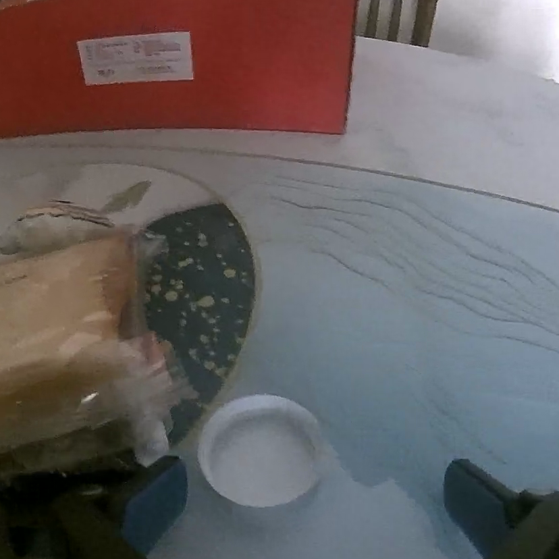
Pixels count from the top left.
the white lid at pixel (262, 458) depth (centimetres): 16.7
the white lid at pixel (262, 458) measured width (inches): 1.7
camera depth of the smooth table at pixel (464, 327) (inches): 8.2
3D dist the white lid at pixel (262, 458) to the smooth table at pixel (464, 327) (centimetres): 10.3
